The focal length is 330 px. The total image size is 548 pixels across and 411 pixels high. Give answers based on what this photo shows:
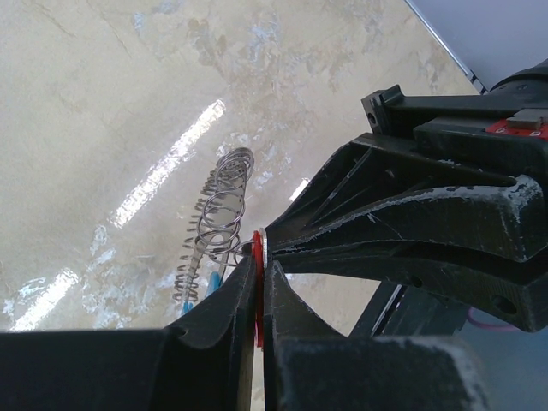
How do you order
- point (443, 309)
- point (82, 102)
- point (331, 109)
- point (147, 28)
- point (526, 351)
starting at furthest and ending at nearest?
point (526, 351), point (443, 309), point (331, 109), point (147, 28), point (82, 102)

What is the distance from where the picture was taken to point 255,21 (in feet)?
1.402

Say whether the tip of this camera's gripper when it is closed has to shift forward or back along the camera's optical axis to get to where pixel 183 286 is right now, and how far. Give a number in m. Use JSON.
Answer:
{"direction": "forward", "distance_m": 0.234}

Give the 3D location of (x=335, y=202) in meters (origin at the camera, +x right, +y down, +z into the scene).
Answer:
(0.026, -0.003, 0.155)

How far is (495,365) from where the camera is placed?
543 millimetres

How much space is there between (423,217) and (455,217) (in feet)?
0.035

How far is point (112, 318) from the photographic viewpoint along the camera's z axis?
0.355 meters

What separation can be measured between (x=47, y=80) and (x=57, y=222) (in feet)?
0.484

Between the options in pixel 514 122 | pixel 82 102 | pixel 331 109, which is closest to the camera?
pixel 514 122

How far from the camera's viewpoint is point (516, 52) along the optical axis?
536 millimetres

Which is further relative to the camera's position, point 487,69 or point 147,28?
point 487,69

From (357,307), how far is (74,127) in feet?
1.350

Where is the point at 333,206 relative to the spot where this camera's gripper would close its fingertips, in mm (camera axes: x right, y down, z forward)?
(33, -25, 7)

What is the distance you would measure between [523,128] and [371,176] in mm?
69

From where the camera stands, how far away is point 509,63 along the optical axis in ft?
1.823

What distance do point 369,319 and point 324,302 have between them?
7.9cm

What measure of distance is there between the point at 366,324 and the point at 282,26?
1.388 feet

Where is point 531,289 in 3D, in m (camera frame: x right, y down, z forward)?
(0.072, 0.023, 0.095)

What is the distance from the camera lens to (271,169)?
0.427m

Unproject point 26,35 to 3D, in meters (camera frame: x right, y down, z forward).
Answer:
(-0.259, -0.177, 0.338)

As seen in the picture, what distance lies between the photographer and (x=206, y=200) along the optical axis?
39.4cm

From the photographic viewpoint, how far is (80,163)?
35.1cm

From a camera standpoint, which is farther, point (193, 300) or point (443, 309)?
point (443, 309)

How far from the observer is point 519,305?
0.327ft

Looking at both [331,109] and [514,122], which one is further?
[331,109]

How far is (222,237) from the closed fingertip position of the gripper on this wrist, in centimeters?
25.9

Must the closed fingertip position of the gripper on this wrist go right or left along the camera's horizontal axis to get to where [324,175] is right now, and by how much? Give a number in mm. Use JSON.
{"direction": "right", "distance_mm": 31}
